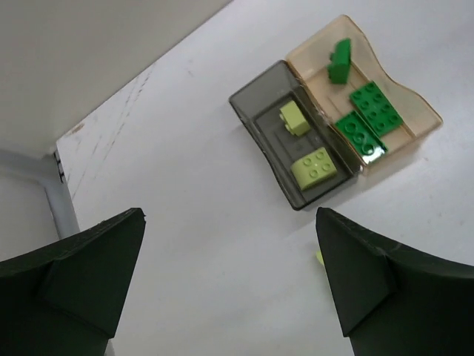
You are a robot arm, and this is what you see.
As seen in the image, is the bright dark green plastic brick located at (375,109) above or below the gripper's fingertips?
In the image, the bright dark green plastic brick located at (375,109) is above the gripper's fingertips.
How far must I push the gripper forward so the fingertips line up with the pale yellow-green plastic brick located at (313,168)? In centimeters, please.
The fingertips would draw even with the pale yellow-green plastic brick located at (313,168) after a forward move of 14.4 cm.
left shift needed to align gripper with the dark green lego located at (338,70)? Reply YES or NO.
NO.
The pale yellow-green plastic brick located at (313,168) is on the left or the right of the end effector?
To line up with the pale yellow-green plastic brick located at (313,168), the gripper must shift right.
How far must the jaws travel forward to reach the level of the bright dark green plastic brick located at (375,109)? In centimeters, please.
The approach-axis offset between the TCP and the bright dark green plastic brick located at (375,109) is 19.4 cm.
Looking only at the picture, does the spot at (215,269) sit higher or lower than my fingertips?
In the picture, the spot at (215,269) appears lower than the fingertips.
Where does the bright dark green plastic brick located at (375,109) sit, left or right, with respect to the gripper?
The bright dark green plastic brick located at (375,109) is positioned to the gripper's right.
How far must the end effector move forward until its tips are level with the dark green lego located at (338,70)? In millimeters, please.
The axial distance from the jaws to the dark green lego located at (338,70) is 233 mm.
